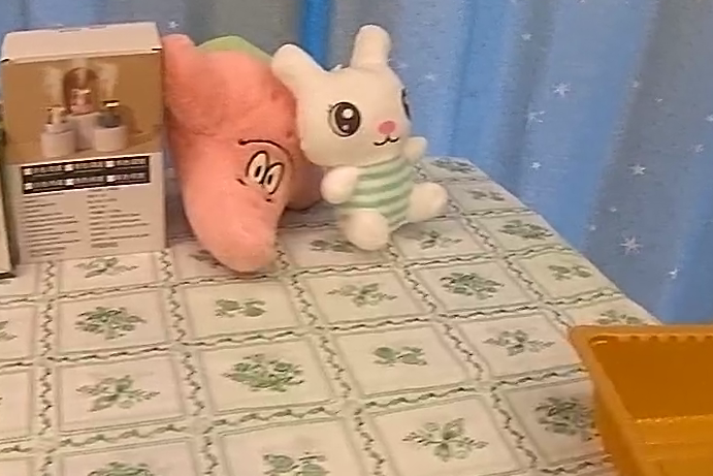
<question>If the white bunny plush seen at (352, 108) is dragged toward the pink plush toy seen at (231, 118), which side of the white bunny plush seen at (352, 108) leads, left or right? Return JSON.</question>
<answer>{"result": "left"}</answer>
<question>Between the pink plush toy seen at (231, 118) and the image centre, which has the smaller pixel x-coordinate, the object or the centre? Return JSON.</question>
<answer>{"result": "the object"}</answer>
